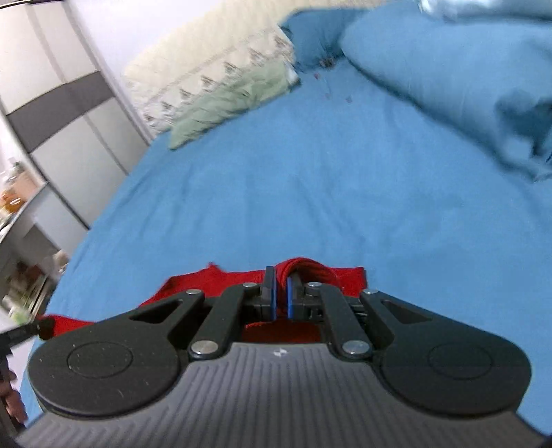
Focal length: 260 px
<question>Tell me how far into the scene the red knitted garment @ 207,280 sits, measured from the camera. Use a full sentence.</question>
<answer>From the lens, the red knitted garment @ 207,280 is about 0.366 m away.</answer>
<question>Identify the one closer to the camera: the surface at 189,162 or the surface at 343,369. Use a full sentence.</question>
<answer>Between the surface at 189,162 and the surface at 343,369, the lens is nearest to the surface at 343,369.</answer>
<question>What's the depth of the surface at 447,27 in this frame? Use a full sentence.</question>
<answer>Seen from the camera, the surface at 447,27 lies at a depth of 0.288 m.</answer>
<question>Using depth, how far is the surface at 343,369 from the red knitted garment @ 207,280? Use a full sentence.</question>
<answer>A string stretched from the surface at 343,369 to the red knitted garment @ 207,280 would measure 0.346 m.</answer>
<question>Where along the depth axis is the surface at 71,271, counting from the camera? Tell me briefly.</question>
<answer>The depth of the surface at 71,271 is 0.636 m.</answer>
<question>Measure the surface at 270,44 to the surface at 421,297, straight line. Use a full sentence.</question>
<answer>The surface at 270,44 and the surface at 421,297 are 1.394 m apart.</answer>
<question>Estimate the camera's range to the surface at 421,297. Use a full sentence.</question>
<answer>From the viewpoint of this photo, the surface at 421,297 is 0.217 m away.</answer>
